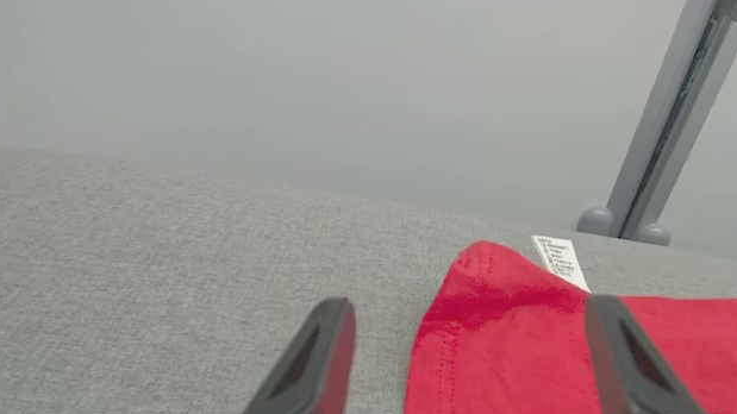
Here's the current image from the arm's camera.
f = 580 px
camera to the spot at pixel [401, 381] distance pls Approx. 21.3 centimeters.
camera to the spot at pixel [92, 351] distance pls Approx. 22.0 centimeters.
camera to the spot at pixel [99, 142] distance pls Approx. 72.4 centimeters.
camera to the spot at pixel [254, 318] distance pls Approx. 24.0 centimeters.
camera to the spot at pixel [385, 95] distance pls Approx. 64.3 centimeters.
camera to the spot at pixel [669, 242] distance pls Approx. 64.9 centimeters.
